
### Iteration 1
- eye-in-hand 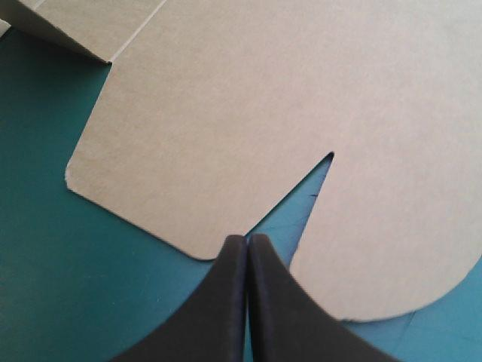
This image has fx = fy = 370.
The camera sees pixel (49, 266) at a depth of 21.9 cm.
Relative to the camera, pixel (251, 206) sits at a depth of 21.4 cm.
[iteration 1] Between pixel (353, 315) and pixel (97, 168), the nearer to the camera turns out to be pixel (353, 315).
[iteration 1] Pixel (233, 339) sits 6.6 cm from the camera.

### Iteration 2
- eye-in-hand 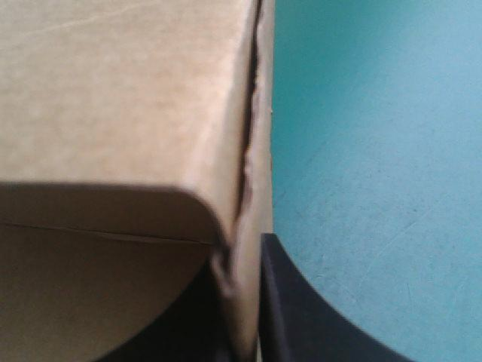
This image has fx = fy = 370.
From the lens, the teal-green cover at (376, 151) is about 28.7 cm away.
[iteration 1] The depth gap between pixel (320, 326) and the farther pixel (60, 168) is 17.6 cm.
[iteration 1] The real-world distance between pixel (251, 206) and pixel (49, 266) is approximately 12.3 cm.
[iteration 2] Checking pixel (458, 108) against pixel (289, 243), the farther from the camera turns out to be pixel (458, 108).
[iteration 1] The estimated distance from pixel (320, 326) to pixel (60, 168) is 22.3 cm.
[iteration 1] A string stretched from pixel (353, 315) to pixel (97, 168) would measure 16.9 cm.
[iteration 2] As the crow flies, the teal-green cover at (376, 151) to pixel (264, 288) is 22.5 cm.
